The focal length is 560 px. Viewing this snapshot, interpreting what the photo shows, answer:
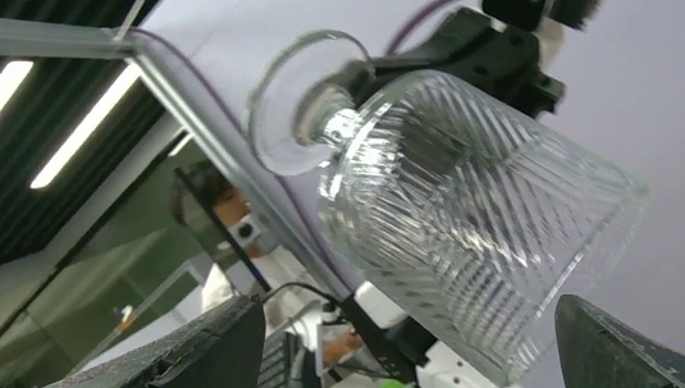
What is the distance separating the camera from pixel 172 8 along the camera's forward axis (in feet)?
2.97

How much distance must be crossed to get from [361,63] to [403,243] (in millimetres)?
89

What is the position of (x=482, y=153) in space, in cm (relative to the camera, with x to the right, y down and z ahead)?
(3.7, -1.1, 14.5)

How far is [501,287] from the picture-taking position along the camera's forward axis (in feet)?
0.44

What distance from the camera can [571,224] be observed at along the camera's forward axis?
12.4cm

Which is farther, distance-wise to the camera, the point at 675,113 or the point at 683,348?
the point at 683,348

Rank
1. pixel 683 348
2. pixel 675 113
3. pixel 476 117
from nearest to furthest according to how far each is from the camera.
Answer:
pixel 476 117 → pixel 675 113 → pixel 683 348

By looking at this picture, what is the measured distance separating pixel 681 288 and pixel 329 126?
2.342 feet

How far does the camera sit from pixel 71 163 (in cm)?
384.8

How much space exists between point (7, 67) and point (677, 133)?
2.82 meters

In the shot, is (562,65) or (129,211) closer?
(562,65)

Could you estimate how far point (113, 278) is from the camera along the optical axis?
14.506 ft

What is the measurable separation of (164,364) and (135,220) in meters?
4.46

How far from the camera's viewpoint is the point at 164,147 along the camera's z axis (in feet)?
13.62

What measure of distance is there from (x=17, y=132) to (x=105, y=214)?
1281 mm

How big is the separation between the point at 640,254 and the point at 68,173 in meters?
3.87

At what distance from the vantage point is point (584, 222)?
123mm

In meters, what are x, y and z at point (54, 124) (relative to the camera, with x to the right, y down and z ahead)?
(-1.593, -0.378, 3.367)

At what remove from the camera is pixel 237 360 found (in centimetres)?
12.9

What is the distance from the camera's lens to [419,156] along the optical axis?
6.08 inches

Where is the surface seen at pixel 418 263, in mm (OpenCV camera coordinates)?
(21, 19, 153)

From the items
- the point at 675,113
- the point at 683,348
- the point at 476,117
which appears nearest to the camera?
the point at 476,117
